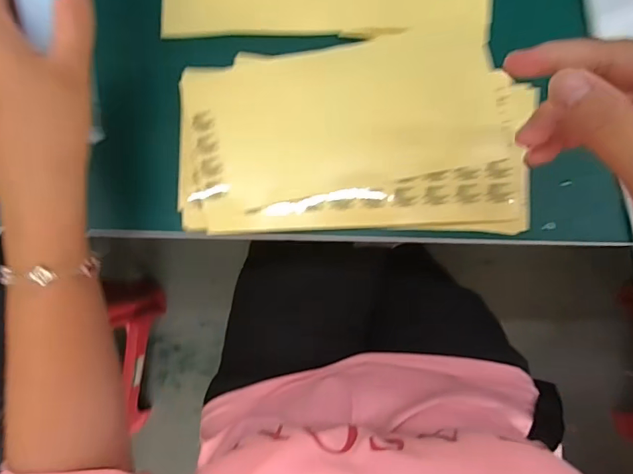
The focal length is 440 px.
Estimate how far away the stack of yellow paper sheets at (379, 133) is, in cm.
31.6
